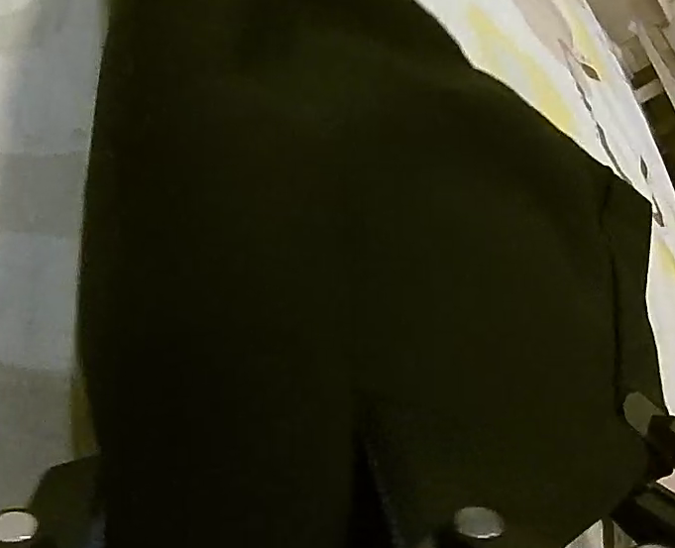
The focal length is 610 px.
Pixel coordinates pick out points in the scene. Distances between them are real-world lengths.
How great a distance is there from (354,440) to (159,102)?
0.250 ft

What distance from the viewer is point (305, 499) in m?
0.095

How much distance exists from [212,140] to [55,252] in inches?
1.83

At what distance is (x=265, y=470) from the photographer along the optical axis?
9.4 centimetres

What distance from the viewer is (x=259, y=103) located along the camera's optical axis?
12.8 cm

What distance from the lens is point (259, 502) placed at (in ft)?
0.299

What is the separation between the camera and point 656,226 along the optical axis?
0.713 meters

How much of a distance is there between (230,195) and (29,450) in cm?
6.6

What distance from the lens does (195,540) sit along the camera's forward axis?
86mm

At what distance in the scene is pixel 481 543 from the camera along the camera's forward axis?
77 millimetres

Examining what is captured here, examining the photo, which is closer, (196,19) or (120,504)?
(120,504)

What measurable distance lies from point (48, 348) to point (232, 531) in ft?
0.198

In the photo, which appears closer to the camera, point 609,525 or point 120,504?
point 120,504

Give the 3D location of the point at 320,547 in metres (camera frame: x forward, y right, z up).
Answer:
(0.093, -0.002, -0.045)

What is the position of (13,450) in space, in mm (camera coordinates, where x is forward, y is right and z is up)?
(105, -63, -36)

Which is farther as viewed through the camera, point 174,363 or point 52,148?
point 52,148

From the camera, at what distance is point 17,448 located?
0.346 ft

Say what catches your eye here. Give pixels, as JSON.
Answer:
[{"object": "black pants", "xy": [320, 209]}]
